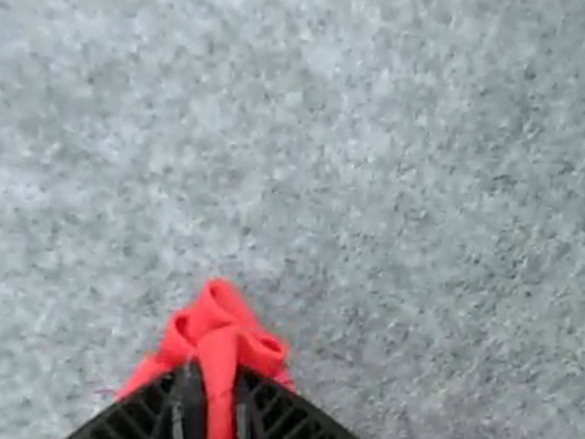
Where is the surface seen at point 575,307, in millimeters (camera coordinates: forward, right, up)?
(141, 55, -18)

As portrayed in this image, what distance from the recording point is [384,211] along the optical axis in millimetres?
132

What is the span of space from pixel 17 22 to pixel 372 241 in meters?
0.07

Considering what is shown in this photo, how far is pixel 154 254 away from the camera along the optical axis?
12.3 centimetres

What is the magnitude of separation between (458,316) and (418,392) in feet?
0.05

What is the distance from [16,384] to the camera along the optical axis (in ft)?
0.39

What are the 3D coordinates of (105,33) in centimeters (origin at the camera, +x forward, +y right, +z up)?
(11.9, -3.2, 3.2)

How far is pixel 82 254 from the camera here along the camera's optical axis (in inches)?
4.73

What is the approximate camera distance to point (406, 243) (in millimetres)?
133

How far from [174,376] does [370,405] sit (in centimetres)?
3.9

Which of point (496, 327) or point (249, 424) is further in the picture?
point (496, 327)

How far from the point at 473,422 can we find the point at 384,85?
0.221ft

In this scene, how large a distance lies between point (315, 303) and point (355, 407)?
2.2cm

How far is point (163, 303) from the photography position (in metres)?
0.12

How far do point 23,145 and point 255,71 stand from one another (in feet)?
0.14

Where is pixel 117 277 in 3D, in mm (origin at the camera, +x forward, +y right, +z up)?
(122, -31, -10)

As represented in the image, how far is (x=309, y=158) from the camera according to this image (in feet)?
0.42

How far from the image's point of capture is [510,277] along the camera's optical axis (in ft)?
0.45

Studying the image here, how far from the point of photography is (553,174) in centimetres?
13.9
